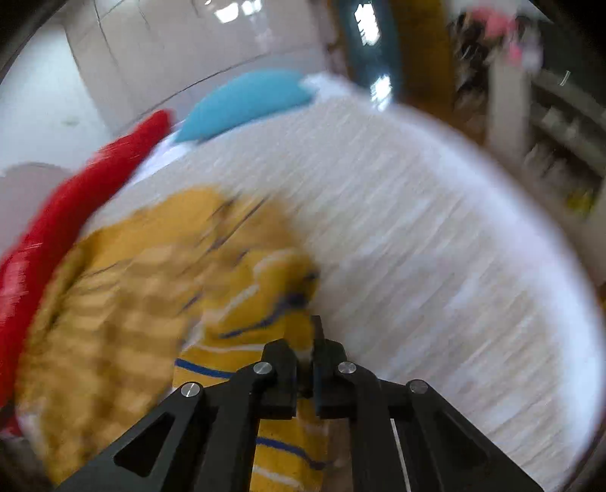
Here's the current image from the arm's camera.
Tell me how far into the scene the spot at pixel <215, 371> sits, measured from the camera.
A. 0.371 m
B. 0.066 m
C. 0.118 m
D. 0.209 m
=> C. 0.118 m
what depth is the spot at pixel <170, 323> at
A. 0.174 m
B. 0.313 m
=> A. 0.174 m
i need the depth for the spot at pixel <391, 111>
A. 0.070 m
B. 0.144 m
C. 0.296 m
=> C. 0.296 m
